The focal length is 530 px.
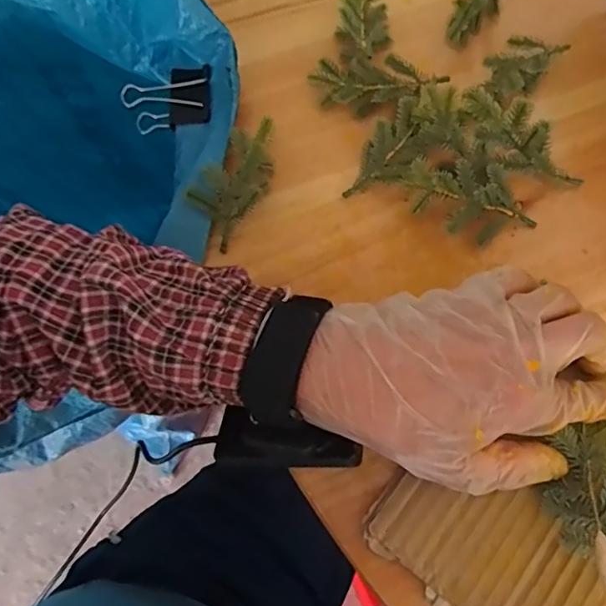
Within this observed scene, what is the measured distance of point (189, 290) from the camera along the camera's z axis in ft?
0.830

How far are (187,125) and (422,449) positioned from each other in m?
0.279

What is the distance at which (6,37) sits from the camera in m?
0.520

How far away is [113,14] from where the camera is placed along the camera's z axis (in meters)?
0.411

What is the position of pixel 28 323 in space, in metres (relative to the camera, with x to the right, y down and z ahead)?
(-0.118, 0.008, 0.258)

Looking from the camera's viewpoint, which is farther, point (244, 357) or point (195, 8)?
point (195, 8)

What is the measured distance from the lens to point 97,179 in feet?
2.730

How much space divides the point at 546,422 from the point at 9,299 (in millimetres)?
245

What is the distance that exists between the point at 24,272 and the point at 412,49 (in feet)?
0.961

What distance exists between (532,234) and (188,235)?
0.710 ft

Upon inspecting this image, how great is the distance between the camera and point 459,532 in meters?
0.259

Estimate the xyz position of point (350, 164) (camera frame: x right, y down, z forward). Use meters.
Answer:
(0.034, -0.094, 0.352)

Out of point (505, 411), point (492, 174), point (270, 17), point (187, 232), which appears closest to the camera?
point (505, 411)

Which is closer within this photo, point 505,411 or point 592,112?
point 505,411

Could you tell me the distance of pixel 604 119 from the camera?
0.335 meters

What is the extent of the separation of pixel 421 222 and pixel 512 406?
144mm

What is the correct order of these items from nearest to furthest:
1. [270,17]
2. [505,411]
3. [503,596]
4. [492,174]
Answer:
[505,411], [503,596], [492,174], [270,17]

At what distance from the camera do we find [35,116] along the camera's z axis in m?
0.661

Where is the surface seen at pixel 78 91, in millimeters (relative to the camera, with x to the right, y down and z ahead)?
(-250, -246, 656)

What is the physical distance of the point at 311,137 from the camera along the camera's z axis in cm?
36.5

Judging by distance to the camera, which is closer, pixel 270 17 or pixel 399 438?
pixel 399 438

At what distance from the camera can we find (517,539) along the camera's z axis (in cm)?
25.3

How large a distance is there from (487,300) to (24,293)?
208 millimetres
